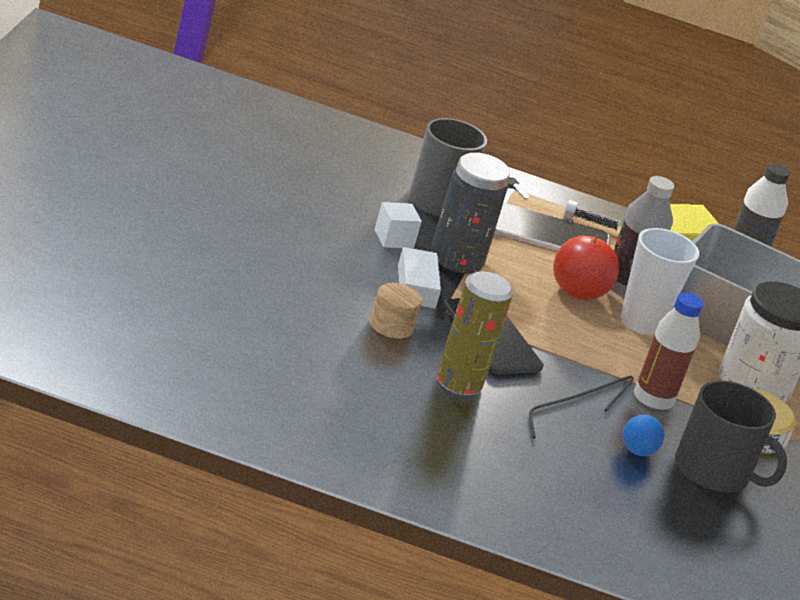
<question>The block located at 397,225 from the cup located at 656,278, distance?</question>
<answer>Approximately 1.0 ft</answer>
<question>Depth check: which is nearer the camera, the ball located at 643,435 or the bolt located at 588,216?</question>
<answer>The ball</answer>
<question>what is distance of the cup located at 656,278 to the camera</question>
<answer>Approximately 8.2 ft</answer>
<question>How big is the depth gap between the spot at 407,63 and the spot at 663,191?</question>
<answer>Approximately 7.6 ft</answer>
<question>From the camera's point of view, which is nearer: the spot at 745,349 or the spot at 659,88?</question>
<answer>The spot at 745,349</answer>
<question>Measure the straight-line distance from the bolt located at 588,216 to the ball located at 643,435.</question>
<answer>Approximately 1.6 ft</answer>
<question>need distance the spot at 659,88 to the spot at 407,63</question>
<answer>Approximately 2.1 ft</answer>
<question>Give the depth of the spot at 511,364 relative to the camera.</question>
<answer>Approximately 7.9 ft</answer>
